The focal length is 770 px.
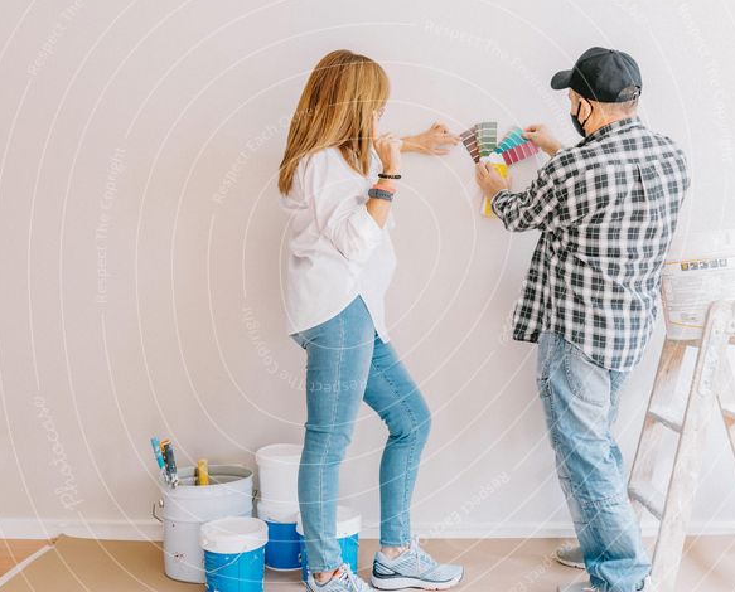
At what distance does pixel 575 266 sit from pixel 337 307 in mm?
493

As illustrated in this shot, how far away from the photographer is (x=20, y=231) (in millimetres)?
2040

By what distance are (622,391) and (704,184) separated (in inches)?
21.7

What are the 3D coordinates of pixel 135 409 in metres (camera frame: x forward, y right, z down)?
(2.02, -0.61, 0.30)

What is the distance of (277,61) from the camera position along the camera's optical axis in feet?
6.37

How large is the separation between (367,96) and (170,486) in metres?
0.99

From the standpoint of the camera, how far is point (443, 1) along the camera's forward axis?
190 centimetres

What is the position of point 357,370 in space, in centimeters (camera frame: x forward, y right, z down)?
(156, -2, 15)

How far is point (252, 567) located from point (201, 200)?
0.91m

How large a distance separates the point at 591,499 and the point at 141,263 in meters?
1.24

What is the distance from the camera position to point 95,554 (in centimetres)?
191

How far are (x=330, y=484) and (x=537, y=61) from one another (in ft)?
3.70

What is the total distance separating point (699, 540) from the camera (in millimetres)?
1894

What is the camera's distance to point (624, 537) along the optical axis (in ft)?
5.07

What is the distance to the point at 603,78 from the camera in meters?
1.57

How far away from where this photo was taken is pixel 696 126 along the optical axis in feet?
6.24

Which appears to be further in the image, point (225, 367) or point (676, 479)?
point (225, 367)

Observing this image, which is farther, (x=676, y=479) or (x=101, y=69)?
(x=101, y=69)

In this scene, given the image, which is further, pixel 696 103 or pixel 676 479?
pixel 696 103

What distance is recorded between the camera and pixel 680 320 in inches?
66.6

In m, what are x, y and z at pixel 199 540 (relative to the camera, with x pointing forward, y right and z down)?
(1.76, -0.38, 0.56)
